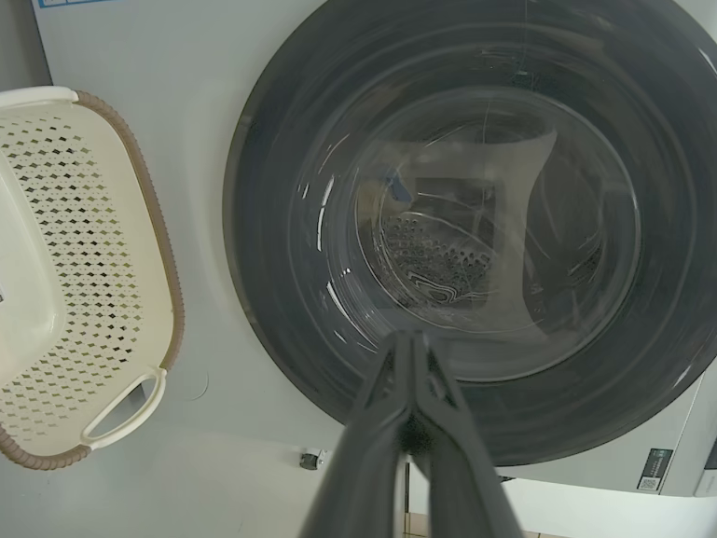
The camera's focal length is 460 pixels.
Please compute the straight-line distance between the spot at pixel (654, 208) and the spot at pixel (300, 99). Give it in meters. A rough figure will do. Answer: 0.32 m
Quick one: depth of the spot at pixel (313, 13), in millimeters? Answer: 376 mm
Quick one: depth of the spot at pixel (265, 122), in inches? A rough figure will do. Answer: 16 in
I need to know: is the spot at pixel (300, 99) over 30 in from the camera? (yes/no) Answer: no
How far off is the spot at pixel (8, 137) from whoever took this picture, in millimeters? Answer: 452 mm
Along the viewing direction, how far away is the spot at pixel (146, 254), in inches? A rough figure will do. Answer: 20 in
